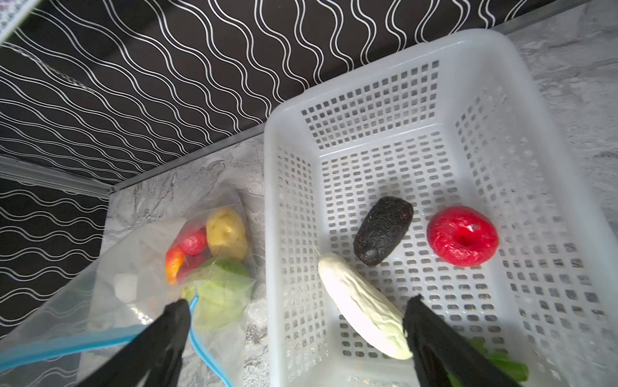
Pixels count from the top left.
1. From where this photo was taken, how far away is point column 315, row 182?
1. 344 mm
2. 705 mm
1
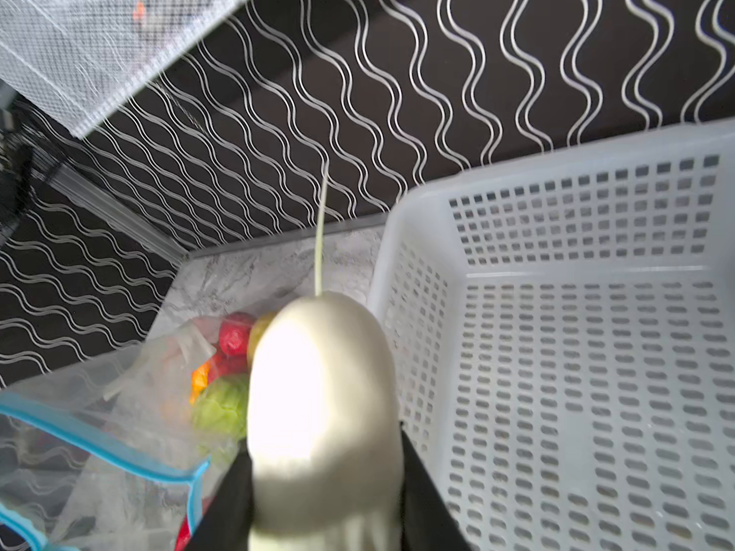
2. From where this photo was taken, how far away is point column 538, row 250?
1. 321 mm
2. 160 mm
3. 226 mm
1
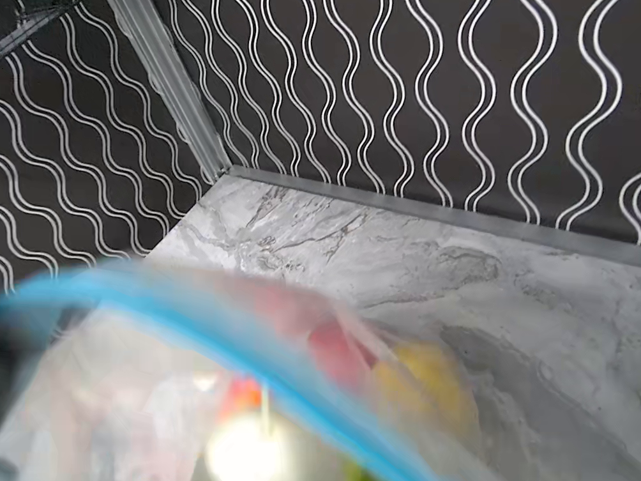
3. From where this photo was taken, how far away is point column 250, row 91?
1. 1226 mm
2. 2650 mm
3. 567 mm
3
